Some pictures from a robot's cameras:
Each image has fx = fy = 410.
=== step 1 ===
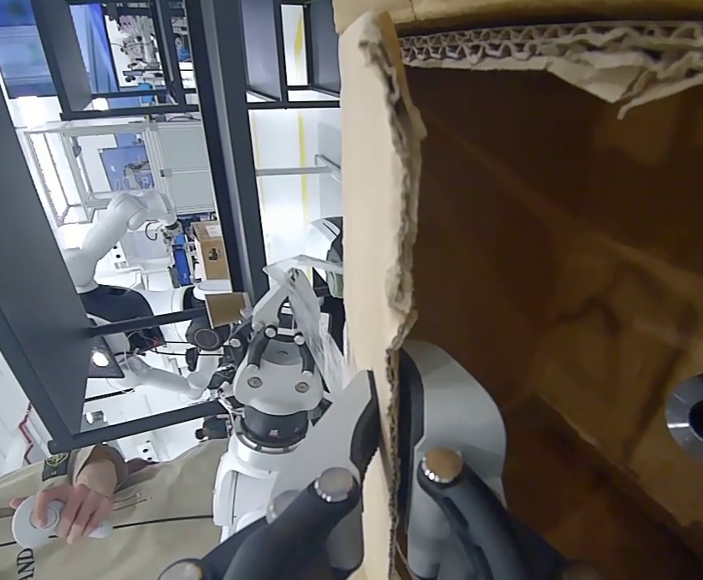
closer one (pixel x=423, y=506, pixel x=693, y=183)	pixel x=423, y=506
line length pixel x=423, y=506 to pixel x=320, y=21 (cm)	204.0
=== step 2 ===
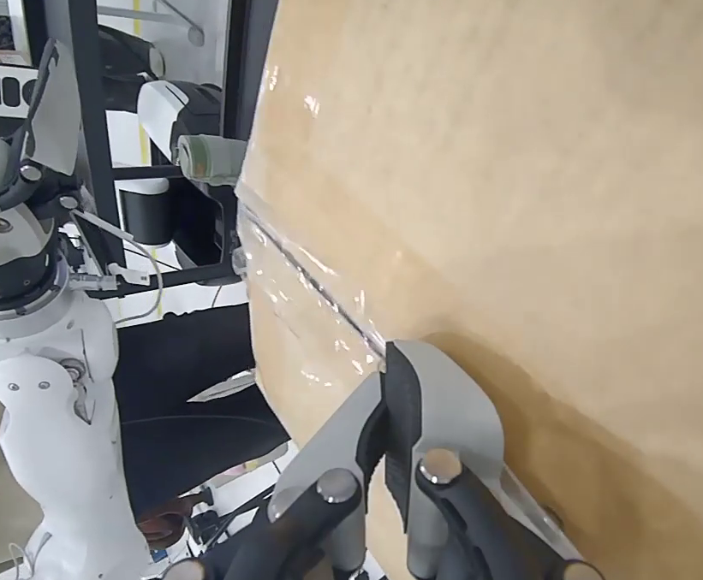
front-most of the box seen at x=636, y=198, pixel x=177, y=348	box seen at x=636, y=198
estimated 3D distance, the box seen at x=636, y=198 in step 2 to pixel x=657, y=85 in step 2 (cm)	1.9
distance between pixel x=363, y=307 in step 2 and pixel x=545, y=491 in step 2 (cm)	8.2
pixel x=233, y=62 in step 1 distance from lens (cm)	52.8
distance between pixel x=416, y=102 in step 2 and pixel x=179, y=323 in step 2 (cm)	70.3
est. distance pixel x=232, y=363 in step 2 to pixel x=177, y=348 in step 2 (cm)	9.2
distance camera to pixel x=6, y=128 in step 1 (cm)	70.9
